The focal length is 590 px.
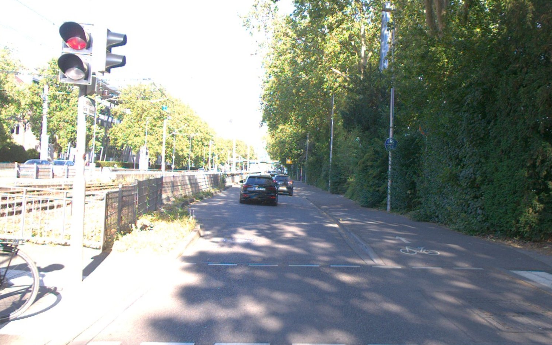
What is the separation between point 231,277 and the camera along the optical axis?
29.0ft

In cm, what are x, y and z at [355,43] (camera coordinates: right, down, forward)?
(625, -969, 4655)

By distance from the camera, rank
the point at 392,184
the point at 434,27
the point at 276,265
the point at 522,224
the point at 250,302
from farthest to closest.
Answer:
the point at 392,184
the point at 434,27
the point at 522,224
the point at 276,265
the point at 250,302

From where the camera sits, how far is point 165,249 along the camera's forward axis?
11.0m

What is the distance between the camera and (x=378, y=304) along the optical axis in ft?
23.1

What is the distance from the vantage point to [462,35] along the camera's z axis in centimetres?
1505

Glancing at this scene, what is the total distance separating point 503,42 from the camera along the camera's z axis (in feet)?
45.4

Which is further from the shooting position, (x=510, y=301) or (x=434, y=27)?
(x=434, y=27)

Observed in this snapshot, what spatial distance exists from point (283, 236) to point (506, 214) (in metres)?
5.33

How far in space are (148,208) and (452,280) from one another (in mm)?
10633

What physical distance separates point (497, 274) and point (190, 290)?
16.0ft

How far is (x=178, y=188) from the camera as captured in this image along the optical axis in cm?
2618

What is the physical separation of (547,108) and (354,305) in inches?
302

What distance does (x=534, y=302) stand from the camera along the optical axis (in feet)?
24.1

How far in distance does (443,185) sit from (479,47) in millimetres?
4450

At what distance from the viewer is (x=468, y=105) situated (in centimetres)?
1671

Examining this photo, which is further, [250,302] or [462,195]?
[462,195]

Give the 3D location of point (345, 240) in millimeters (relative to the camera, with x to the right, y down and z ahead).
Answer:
(1689, 1576, 14345)

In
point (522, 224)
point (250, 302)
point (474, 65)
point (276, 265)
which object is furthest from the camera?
point (474, 65)

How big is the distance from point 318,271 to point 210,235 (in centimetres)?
575

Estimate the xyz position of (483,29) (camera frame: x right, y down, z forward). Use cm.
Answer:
(557, -368, 1579)

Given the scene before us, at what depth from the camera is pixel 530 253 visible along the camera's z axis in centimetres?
1161
